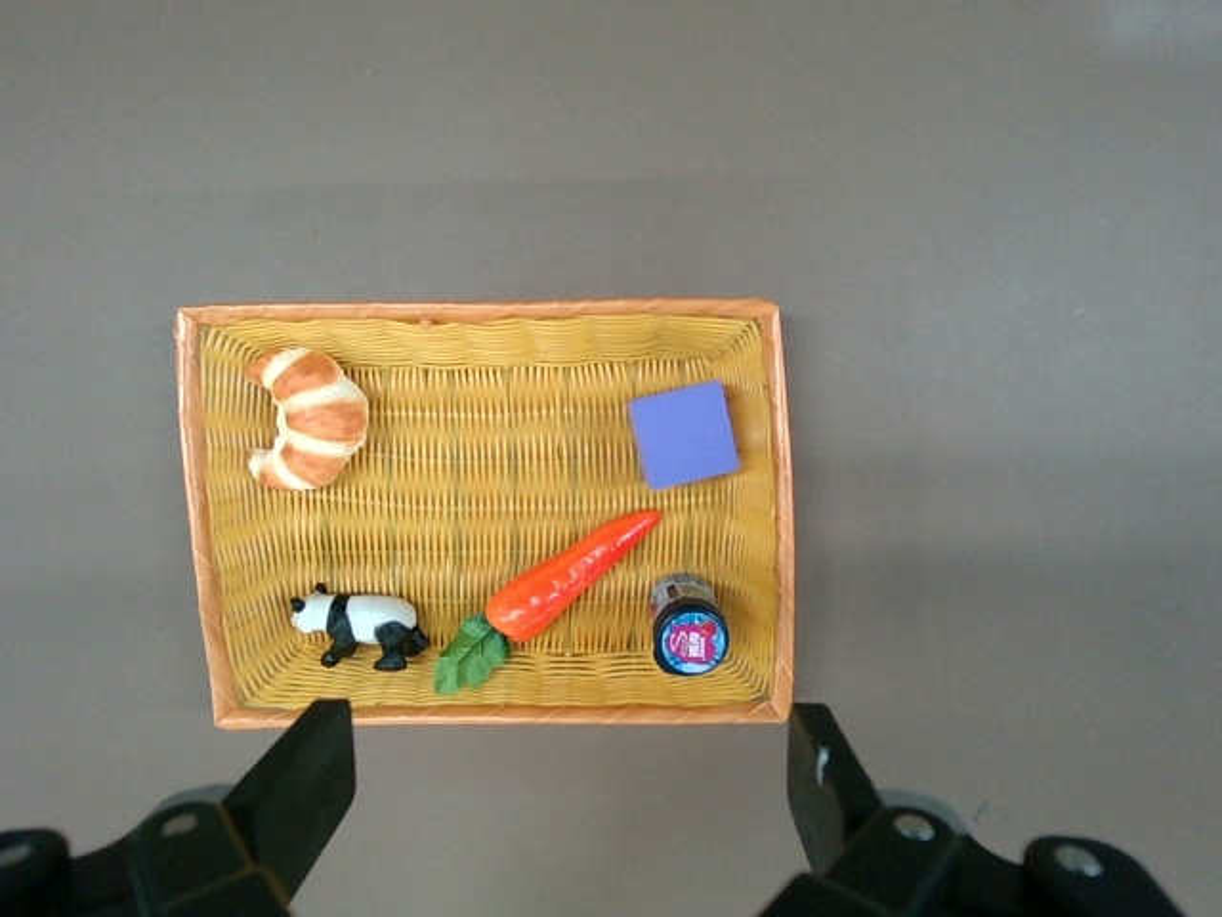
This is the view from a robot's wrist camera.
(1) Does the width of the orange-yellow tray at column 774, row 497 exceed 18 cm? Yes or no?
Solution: yes
